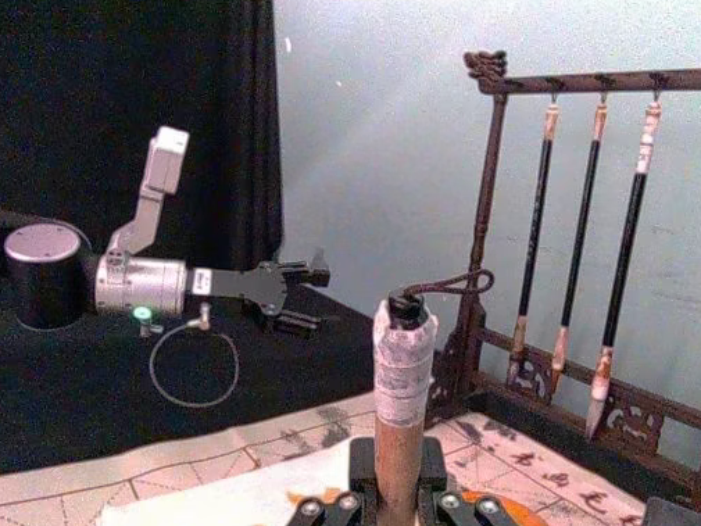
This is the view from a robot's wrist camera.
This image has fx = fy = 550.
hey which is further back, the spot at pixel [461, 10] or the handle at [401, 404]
the spot at pixel [461, 10]

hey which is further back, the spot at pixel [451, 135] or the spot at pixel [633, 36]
the spot at pixel [451, 135]

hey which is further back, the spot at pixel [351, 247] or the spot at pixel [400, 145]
the spot at pixel [351, 247]

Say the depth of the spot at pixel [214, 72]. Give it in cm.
107.4 centimeters

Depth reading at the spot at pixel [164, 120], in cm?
103.1 centimeters

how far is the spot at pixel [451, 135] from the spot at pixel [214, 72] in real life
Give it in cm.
56.1 centimeters

